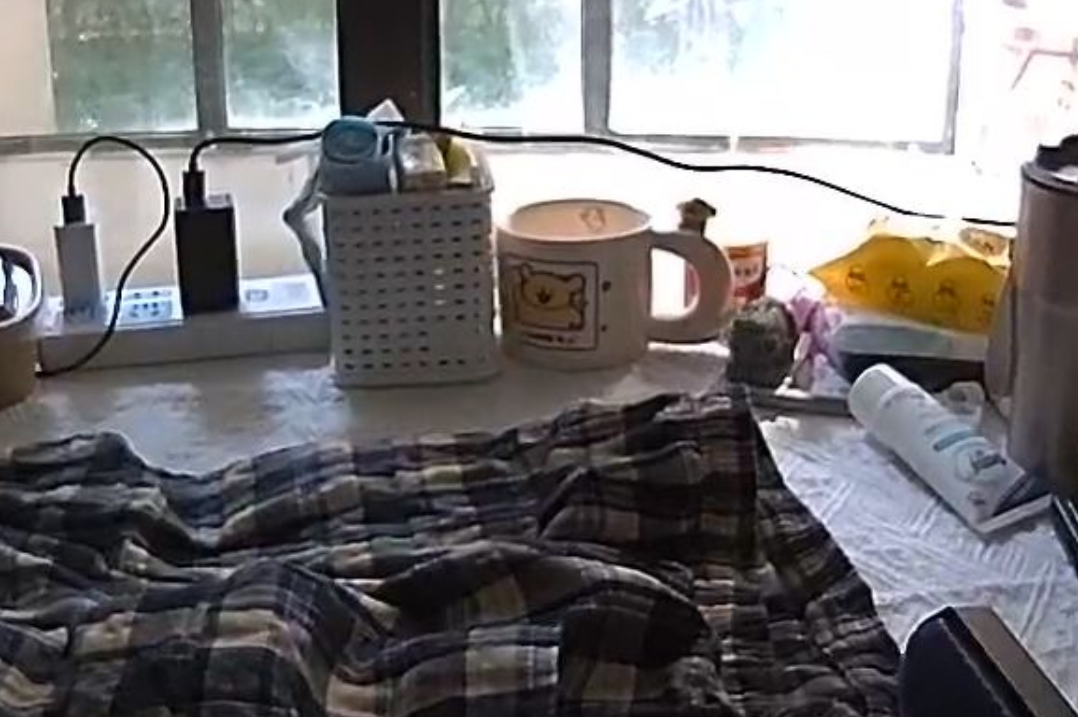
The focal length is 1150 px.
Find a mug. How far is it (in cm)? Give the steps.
Position in the image: (572, 264)
Opposite edges: (499, 283), (731, 283)
Size in the image = 731 - 499 = 232 px
True size ≈ 13.8 cm
Depth = focal length · true size / size in the image = 1150 · 13.8 / 232 = 68.4 cm
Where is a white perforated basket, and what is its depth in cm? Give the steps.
Position in the image: (406, 264)
Opposite edges: (405, 192), (418, 384)
Size in the image = √((418 - 405)² + (384 - 192)²) = 192 px
True size ≈ 11.2 cm
Depth = focal length · true size / size in the image = 1150 · 11.2 / 192 = 67.1 cm
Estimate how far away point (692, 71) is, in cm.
216.3
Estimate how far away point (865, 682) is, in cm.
35.6
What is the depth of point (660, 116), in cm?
220.2
